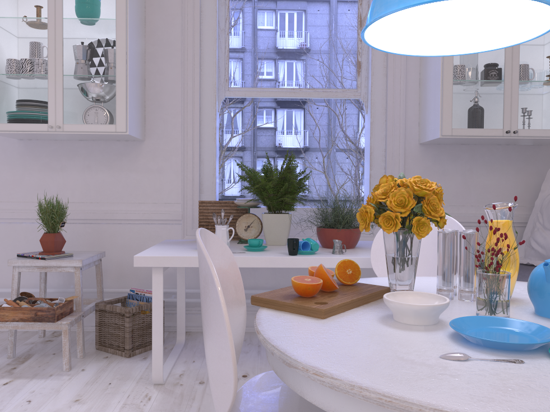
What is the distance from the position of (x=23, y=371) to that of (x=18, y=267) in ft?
1.80

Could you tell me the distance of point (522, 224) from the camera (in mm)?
3296

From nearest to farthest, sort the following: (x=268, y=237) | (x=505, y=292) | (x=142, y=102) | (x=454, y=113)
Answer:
(x=505, y=292) → (x=268, y=237) → (x=454, y=113) → (x=142, y=102)

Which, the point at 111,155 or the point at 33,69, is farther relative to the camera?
the point at 111,155

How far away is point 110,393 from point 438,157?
2.40 metres

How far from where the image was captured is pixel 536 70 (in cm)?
288

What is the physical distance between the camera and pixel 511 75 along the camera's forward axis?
2.87 metres

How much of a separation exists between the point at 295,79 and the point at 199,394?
2.12m

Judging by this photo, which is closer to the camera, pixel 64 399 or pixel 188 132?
pixel 64 399

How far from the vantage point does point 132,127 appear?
2.94m

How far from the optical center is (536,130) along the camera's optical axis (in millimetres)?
2890

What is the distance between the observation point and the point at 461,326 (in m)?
1.05

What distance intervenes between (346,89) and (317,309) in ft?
8.22

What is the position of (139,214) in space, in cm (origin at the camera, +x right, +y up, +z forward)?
(-88, -6, 323)

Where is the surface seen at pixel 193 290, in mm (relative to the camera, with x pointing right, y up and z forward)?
(-529, -545, 3214)

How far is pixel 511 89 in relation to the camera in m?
2.88

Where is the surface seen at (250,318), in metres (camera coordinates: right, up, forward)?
(-0.16, -0.74, 3.28)

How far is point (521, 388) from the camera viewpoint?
2.46 ft

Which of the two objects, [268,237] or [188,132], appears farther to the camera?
[188,132]

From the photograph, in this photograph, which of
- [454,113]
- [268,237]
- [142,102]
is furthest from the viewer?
[142,102]

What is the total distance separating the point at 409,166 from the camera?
10.8 feet

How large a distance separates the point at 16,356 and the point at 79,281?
0.54 metres

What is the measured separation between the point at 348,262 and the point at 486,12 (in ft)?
3.25
